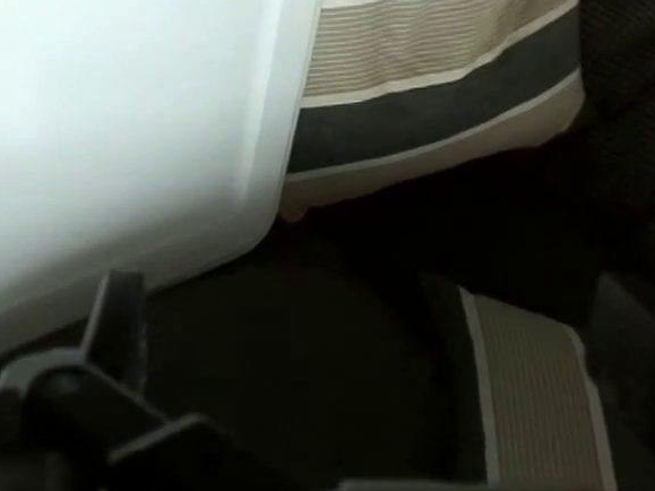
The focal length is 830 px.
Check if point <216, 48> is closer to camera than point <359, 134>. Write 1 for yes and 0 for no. 1
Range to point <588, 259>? About 0.927 metres from the camera.
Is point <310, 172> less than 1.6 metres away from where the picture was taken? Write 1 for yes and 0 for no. 1
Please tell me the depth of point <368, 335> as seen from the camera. Maybe 0.740 metres.
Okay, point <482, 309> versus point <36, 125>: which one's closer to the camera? That's point <36, 125>.
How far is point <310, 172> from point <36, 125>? It's about 0.299 metres.
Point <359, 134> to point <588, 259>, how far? 0.323 metres or so.
